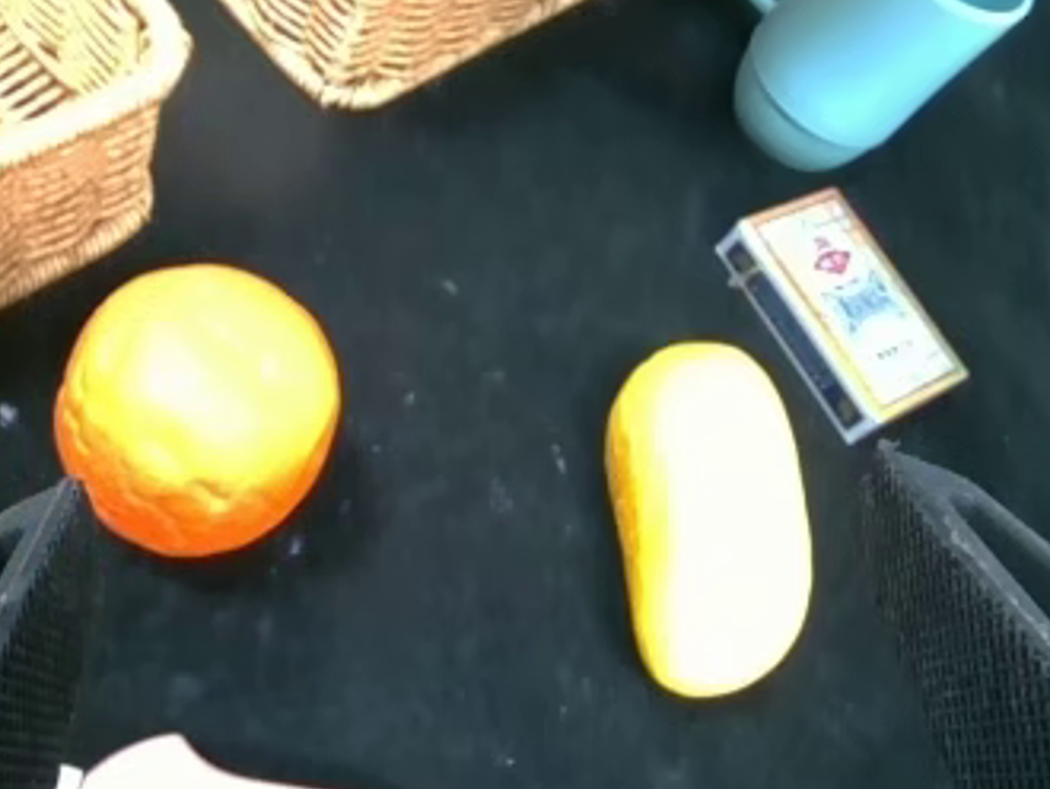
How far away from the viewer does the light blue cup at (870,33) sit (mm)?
392 mm

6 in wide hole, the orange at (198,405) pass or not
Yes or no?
yes

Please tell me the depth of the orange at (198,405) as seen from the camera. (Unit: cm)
24.3 cm

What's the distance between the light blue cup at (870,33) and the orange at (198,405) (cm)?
31.8 cm

